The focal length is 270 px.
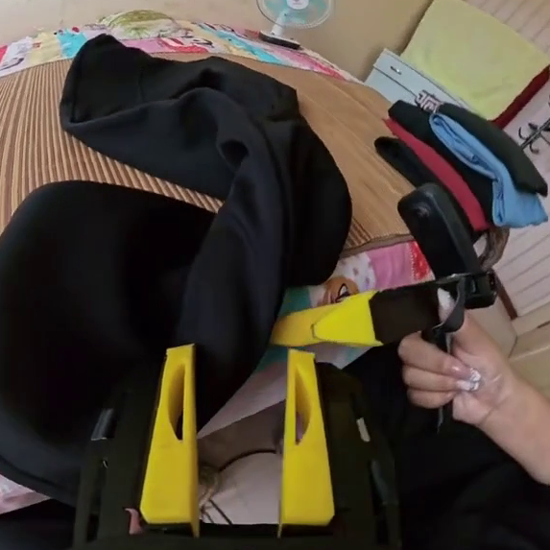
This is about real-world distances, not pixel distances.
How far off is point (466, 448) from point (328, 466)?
0.427 m

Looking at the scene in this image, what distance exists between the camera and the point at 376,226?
47.8cm

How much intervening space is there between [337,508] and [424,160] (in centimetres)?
88.9

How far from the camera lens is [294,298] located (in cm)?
29.8

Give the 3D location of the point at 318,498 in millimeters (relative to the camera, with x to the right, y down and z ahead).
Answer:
(13, 56, 53)

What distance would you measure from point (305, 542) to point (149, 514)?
0.039 metres

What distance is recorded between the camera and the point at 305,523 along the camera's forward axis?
0.047 meters

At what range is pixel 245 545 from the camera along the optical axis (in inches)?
1.39

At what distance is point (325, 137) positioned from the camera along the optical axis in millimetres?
662

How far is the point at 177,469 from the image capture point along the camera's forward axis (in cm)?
5.7

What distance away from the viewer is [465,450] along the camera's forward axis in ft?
0.999

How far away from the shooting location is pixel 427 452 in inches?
13.07

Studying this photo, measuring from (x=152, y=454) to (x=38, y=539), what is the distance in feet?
1.061

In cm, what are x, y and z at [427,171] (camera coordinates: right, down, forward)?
(43.1, -31.9, 71.2)

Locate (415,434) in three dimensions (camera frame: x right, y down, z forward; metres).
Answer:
(0.247, 0.248, 0.371)

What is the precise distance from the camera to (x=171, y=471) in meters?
0.056
